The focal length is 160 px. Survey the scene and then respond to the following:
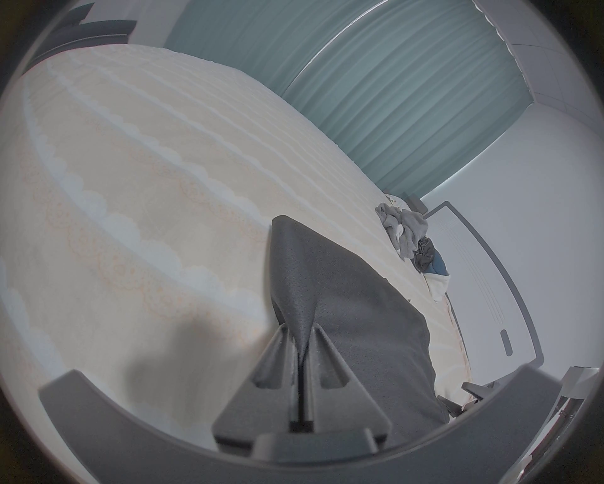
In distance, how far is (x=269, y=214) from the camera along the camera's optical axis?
0.503 feet

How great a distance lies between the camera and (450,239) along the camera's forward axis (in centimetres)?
99.5

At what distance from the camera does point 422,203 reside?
1.431m

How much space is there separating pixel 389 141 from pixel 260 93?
1.238 meters

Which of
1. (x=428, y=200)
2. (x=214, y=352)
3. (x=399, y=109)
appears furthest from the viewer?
(x=428, y=200)

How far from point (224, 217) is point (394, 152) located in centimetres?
169.8

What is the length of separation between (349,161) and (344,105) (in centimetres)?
70.0

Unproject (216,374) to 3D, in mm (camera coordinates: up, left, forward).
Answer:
(-65, 42, 61)

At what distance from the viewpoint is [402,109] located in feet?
3.295

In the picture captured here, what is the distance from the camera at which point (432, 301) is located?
0.486 metres

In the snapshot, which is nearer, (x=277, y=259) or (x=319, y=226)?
(x=277, y=259)

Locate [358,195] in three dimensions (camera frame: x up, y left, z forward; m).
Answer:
(0.145, -0.175, 0.474)

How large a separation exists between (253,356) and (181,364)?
38mm

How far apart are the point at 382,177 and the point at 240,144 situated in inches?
64.79

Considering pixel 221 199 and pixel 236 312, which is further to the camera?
pixel 221 199

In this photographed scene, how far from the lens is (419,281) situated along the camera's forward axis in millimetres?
470

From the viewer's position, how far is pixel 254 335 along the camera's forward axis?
8.6 centimetres

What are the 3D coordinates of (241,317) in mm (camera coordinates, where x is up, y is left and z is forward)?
(-44, 35, 87)

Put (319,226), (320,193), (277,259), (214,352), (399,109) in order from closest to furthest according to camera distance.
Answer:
1. (214,352)
2. (277,259)
3. (319,226)
4. (320,193)
5. (399,109)

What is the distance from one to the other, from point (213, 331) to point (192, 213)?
78 mm

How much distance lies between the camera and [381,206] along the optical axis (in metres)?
0.532

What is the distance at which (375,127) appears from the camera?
1166 millimetres
